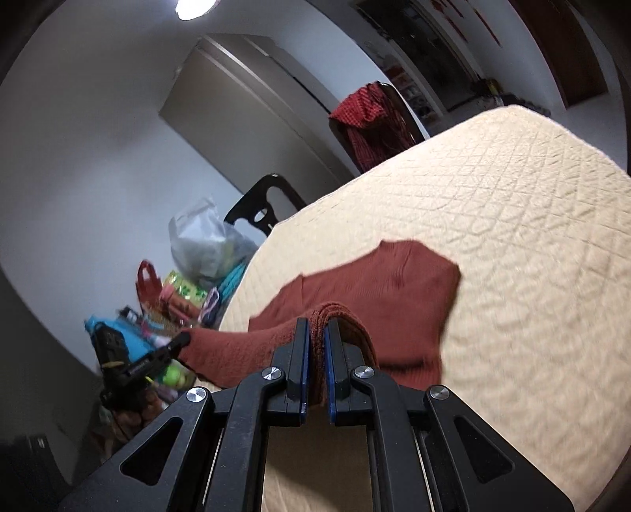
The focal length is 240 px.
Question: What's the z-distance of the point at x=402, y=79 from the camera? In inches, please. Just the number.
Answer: 80.8

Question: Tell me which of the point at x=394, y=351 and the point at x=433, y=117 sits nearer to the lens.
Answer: point at x=394, y=351

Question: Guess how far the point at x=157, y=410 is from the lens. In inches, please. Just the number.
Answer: 9.8

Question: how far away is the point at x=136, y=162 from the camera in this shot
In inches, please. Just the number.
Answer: 36.6

